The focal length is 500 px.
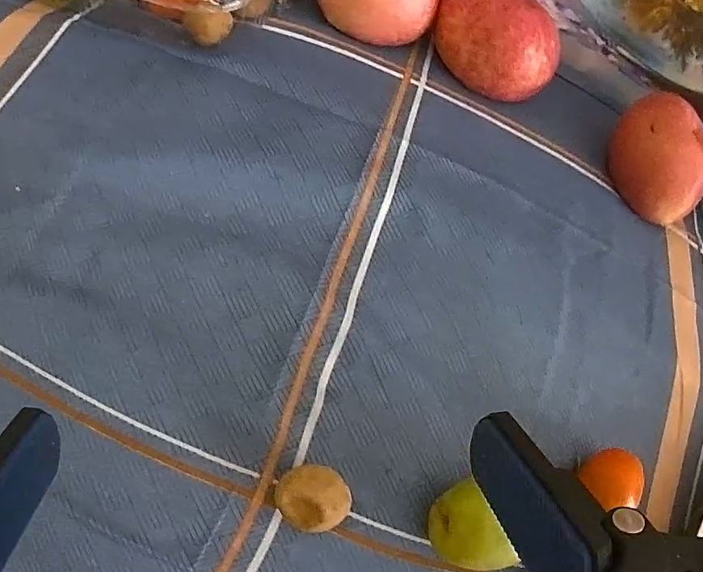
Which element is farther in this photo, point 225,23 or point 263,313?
point 225,23

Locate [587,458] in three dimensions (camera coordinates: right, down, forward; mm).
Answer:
(114, 80, 207)

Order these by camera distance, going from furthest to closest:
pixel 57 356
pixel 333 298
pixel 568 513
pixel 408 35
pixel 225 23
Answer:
pixel 408 35
pixel 225 23
pixel 333 298
pixel 57 356
pixel 568 513

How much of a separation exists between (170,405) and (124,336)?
3.2 centimetres

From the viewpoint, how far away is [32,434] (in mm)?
81

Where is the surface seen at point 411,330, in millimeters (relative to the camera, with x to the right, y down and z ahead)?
(25, 19, 207)

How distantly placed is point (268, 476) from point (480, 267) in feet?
0.428

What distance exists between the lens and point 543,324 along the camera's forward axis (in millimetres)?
225

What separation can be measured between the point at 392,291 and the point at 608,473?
5.03 inches

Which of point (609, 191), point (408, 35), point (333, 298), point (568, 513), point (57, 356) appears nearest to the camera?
point (568, 513)

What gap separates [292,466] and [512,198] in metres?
0.169

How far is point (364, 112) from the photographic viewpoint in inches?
9.54

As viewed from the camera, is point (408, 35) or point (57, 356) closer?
point (57, 356)

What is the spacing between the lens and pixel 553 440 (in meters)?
0.207

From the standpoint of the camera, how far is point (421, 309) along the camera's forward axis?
0.212 metres

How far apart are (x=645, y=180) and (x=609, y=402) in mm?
130

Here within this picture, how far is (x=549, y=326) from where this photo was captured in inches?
8.87

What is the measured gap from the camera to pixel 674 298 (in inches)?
10.21

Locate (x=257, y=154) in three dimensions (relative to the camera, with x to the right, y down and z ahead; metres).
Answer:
(-0.042, -0.060, 0.217)

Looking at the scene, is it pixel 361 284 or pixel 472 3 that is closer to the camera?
pixel 361 284

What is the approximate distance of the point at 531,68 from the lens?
248 mm

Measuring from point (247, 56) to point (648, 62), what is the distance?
0.277 metres

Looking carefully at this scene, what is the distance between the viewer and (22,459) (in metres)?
0.076
